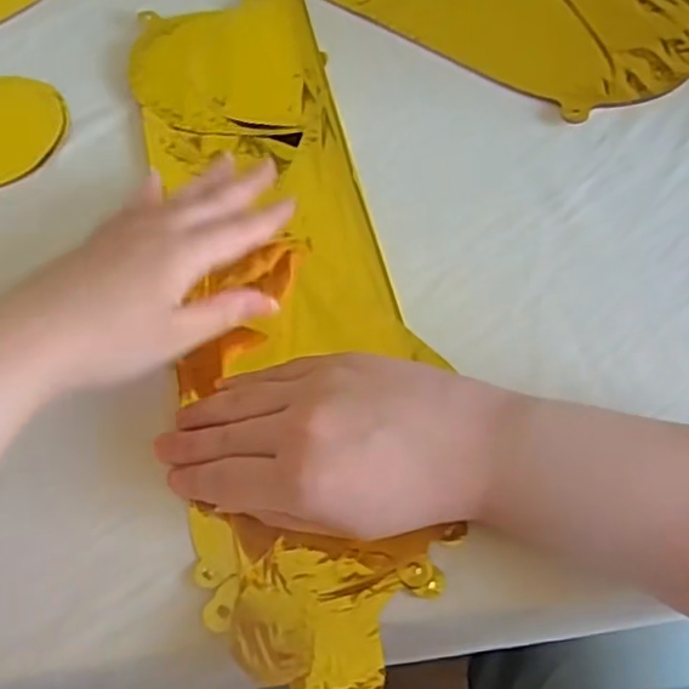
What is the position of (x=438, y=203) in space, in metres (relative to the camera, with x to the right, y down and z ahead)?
(0.054, -0.081, 0.440)

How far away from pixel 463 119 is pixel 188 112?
17.3 cm

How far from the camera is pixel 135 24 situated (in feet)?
1.687

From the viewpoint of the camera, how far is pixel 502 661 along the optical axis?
55.9cm

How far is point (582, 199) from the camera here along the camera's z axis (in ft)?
1.455

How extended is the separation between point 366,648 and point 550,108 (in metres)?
0.328

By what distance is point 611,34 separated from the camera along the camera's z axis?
19.43 inches

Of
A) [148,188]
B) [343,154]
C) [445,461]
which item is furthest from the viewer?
[343,154]

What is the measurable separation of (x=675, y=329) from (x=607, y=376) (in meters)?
0.047

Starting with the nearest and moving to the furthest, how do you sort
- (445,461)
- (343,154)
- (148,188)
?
(445,461), (148,188), (343,154)

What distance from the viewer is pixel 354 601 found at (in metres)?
0.345

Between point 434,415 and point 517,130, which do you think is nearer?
point 434,415

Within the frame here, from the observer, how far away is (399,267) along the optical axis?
421mm

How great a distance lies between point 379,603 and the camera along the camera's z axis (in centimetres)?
34.3

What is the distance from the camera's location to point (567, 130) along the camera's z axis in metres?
0.463

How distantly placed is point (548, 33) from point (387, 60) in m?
0.106

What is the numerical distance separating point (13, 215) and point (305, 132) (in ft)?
0.598

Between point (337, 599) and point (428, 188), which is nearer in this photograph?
point (337, 599)

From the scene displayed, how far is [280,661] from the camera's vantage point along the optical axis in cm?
32.7

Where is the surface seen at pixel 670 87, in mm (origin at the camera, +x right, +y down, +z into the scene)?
(199, -157, 473)

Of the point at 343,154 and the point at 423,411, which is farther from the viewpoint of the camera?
the point at 343,154

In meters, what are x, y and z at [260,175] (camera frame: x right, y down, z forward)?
(-0.046, -0.092, 0.410)

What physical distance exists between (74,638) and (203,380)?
134mm
